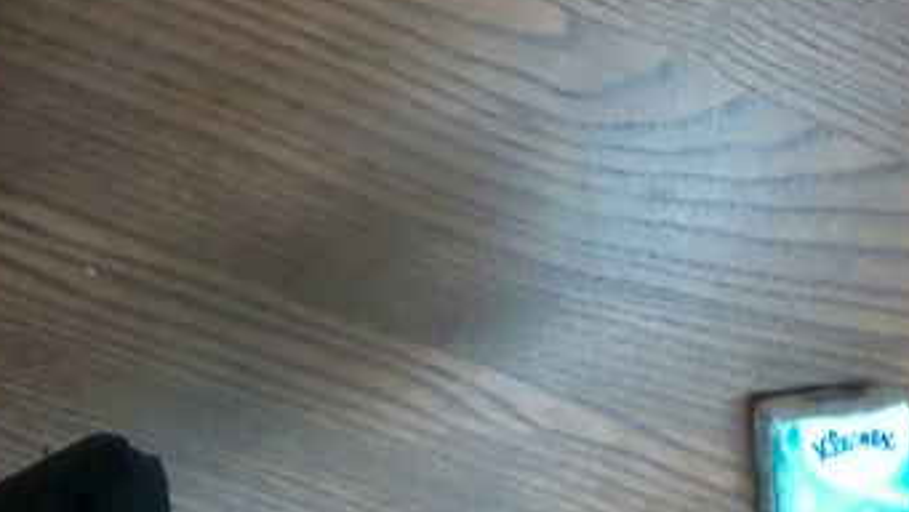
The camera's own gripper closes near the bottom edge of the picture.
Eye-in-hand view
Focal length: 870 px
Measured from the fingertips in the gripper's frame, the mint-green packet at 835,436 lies 9 centimeters right, 13 centimeters down and 15 centimeters forward.
